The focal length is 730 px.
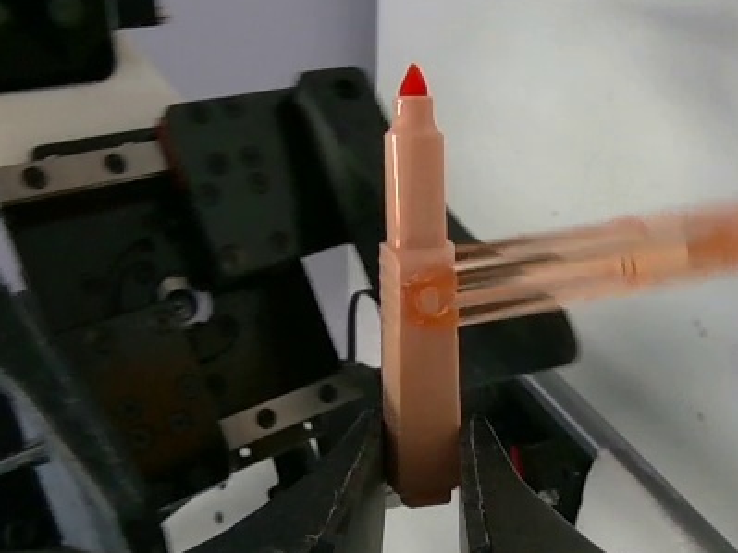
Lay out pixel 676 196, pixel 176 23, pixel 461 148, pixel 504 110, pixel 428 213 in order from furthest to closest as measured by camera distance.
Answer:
pixel 176 23
pixel 461 148
pixel 504 110
pixel 676 196
pixel 428 213

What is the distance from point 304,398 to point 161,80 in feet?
0.339

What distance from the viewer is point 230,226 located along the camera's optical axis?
207 millimetres

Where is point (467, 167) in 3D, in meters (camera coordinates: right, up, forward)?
(0.066, 0.072, 0.485)

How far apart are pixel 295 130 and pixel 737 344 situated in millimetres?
192

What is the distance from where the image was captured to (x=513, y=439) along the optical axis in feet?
1.445

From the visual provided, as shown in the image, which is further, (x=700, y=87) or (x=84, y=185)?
(x=700, y=87)

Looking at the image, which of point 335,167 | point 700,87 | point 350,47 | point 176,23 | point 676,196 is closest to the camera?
point 335,167

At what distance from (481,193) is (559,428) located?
159mm

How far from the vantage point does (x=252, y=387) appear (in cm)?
21.1

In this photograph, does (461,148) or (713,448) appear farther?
(461,148)

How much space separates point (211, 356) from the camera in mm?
208

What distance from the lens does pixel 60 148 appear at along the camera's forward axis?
207 millimetres

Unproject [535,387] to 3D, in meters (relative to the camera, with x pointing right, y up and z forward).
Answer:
(0.101, -0.068, 0.431)

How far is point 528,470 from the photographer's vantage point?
421 mm

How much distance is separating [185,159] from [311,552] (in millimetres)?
150

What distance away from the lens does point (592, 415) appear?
1.270 ft

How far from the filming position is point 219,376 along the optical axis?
0.681 feet

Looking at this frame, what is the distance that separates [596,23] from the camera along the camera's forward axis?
338mm

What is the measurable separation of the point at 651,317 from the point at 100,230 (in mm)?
239

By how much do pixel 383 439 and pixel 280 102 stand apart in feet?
0.416

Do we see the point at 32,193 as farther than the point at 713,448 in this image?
No

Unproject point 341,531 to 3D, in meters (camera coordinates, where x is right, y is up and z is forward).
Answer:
(-0.003, -0.031, 0.086)
